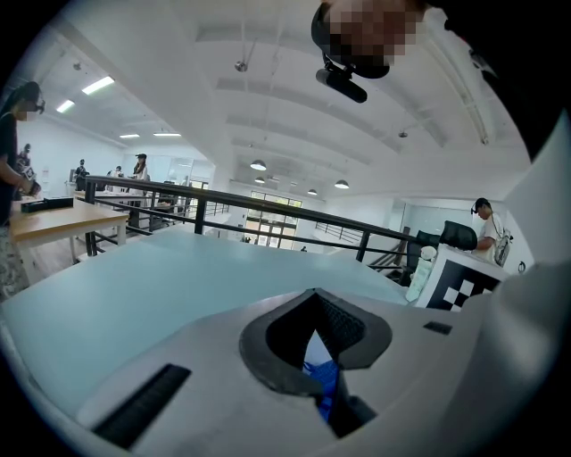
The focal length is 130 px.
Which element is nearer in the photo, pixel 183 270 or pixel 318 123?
pixel 183 270

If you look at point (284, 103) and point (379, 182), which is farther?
point (379, 182)

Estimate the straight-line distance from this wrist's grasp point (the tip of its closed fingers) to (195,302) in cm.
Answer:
27.0

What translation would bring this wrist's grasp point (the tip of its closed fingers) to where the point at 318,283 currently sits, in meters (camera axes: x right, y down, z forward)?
(0.128, 0.171, 0.358)

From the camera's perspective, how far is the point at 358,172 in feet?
16.84

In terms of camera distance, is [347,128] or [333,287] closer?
[333,287]

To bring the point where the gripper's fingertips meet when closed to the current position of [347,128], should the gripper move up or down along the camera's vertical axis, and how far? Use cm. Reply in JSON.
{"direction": "up", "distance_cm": 279.9}

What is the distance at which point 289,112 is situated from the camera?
3125 millimetres

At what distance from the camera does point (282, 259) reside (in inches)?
25.50

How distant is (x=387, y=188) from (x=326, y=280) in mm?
5086

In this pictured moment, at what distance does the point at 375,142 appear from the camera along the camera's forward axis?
3.30 metres

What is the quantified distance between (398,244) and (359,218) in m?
2.12

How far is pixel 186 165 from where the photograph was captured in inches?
175.80

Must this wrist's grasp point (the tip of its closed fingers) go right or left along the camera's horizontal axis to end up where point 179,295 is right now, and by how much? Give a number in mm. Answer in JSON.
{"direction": "left", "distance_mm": 244}

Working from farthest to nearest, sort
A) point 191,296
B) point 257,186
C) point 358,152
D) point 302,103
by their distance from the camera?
1. point 257,186
2. point 358,152
3. point 302,103
4. point 191,296

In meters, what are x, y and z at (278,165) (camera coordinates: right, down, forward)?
(-0.179, -2.730, 6.013)

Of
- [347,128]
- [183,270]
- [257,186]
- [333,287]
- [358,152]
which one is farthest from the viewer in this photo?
[257,186]

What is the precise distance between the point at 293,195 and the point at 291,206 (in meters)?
6.14

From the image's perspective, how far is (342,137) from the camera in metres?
3.62

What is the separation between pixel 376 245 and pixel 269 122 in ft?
15.51

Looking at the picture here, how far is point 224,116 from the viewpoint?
339.9cm

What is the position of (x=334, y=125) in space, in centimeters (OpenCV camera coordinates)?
(148.9, -284.0, 322.7)

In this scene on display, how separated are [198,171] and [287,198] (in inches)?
173.86

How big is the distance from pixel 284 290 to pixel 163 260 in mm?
408

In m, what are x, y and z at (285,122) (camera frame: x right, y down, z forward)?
(0.076, -3.123, 3.578)

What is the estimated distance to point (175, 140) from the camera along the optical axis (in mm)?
3862

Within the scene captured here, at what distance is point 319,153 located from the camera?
4.73 metres
